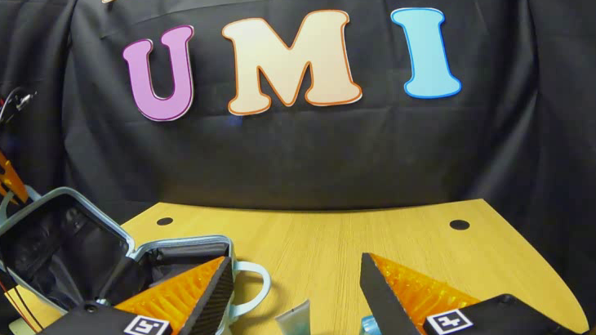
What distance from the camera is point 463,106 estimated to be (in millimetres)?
608

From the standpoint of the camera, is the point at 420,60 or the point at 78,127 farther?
the point at 78,127

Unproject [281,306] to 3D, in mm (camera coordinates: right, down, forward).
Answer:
(-29, 293, 414)

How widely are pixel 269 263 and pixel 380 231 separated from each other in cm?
28.9

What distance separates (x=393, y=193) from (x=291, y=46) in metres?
0.56

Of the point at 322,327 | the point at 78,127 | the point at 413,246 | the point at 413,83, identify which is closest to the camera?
the point at 322,327

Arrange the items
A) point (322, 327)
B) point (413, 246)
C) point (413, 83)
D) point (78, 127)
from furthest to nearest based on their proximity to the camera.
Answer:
1. point (78, 127)
2. point (413, 83)
3. point (413, 246)
4. point (322, 327)

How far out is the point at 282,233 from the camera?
2.179 feet

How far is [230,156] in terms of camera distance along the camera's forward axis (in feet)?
2.44

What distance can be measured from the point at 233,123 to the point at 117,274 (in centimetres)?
53.4

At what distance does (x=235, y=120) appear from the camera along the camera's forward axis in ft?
2.32

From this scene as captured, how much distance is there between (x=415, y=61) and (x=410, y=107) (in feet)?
0.48

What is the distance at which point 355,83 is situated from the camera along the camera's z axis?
64.4 centimetres

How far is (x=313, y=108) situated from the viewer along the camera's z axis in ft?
2.21

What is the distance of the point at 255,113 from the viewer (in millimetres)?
694

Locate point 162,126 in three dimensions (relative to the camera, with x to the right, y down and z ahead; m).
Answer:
(-0.427, -0.141, 0.728)

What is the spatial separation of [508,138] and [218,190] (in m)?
0.95

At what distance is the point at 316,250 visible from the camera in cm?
58.1

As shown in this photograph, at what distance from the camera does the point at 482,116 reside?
0.60 meters

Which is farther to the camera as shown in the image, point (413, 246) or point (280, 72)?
point (280, 72)

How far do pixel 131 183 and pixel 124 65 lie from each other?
19.07 inches

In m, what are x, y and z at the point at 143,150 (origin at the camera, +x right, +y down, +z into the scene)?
(-0.526, -0.055, 0.767)
